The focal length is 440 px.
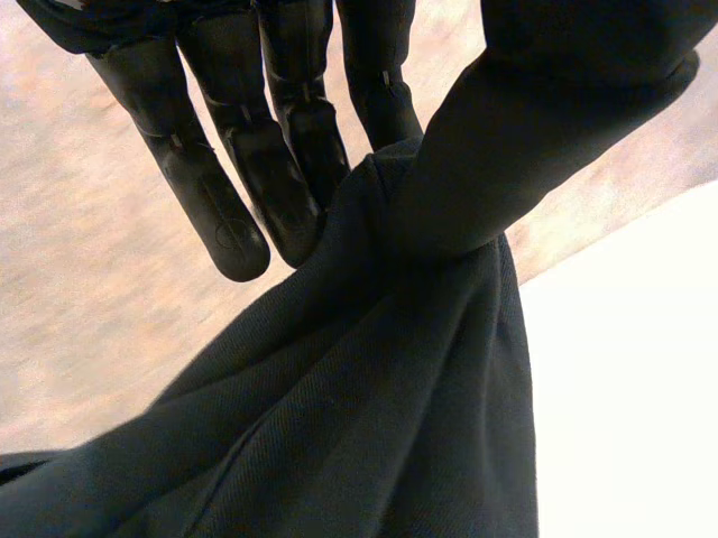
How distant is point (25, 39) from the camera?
44.0cm

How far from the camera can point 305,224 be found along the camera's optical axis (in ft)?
0.419

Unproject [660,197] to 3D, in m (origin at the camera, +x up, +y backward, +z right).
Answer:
(0.139, -0.805, 0.554)

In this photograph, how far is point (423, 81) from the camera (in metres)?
0.618

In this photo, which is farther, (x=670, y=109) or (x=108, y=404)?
(x=670, y=109)

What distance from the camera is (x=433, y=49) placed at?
62.5 cm

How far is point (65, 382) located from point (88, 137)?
256mm

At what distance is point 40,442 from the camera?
43.8 centimetres

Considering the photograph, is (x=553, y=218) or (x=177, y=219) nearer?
(x=177, y=219)

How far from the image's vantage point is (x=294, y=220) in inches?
5.03

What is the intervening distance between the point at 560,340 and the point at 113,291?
1.519 feet

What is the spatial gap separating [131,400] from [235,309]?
14.4cm

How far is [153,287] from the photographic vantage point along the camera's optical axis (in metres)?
0.480

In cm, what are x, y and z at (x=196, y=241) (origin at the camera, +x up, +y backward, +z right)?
(3.5, -49.8, -18.5)

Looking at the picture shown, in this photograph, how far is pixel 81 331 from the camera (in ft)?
1.487

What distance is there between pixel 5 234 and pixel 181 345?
20.1 cm

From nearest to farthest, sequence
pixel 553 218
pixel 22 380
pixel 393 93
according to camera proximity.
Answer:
pixel 393 93 → pixel 22 380 → pixel 553 218

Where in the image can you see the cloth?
(371, 426)
